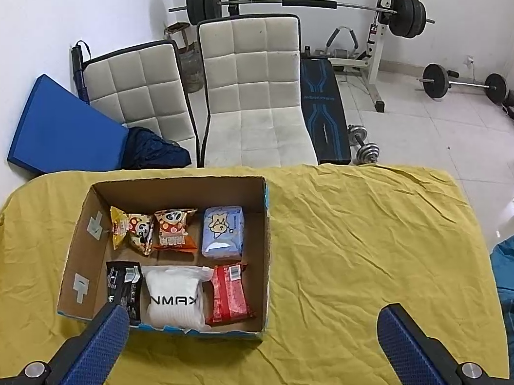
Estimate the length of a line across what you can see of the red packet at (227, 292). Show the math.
Real size ≈ 9.4 cm
Edges: (225, 265), (230, 322)
Apparent size = √((230 - 225)² + (322 - 265)²) = 57 px
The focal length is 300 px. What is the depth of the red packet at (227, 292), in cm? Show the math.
Distance = focal length · real size / apparent size = 300 · 9.4 / 57 = 49.5 cm
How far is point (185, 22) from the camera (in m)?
1.71
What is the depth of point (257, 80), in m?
1.13
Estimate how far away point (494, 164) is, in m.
1.58
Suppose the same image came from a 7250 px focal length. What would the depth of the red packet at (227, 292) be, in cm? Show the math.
Distance = focal length · real size / apparent size = 7250 · 9.4 / 57 = 1195.6 cm
